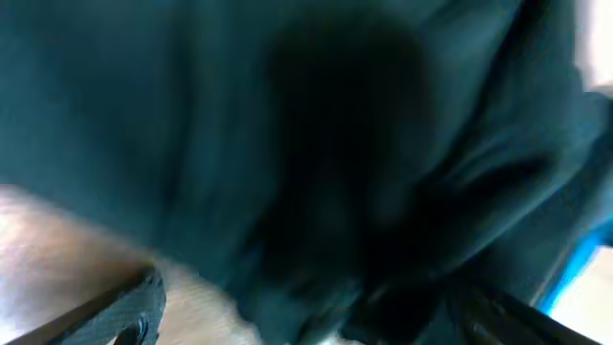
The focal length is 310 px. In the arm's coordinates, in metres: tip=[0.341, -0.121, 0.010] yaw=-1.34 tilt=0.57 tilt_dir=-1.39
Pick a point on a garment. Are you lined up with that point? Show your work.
Garment: at (316, 139)
Spot straight below the gripper: (281, 254)
Offset right in the picture ≈ 0.014 m
Offset up in the picture ≈ 0.039 m
Picture right, in the arm's axes = (cos(yaw), sin(yaw)) = (cos(-1.34), sin(-1.34)) = (0.229, -0.973)
Picture up, in the arm's axes = (-sin(yaw), cos(yaw)) = (0.973, 0.229)
Move = offset right × picture right + offset up × picture up = 0.014 × (0.229, -0.973) + 0.039 × (0.973, 0.229) = (0.041, -0.005) m
Target = tip + move = (0.341, -0.121) + (0.041, -0.005) = (0.382, -0.126) m
Length of the move = √(0.041² + (-0.005)²) = 0.041 m
Lined up (within 0.02 m)? 0.041 ≥ 0.02, so no
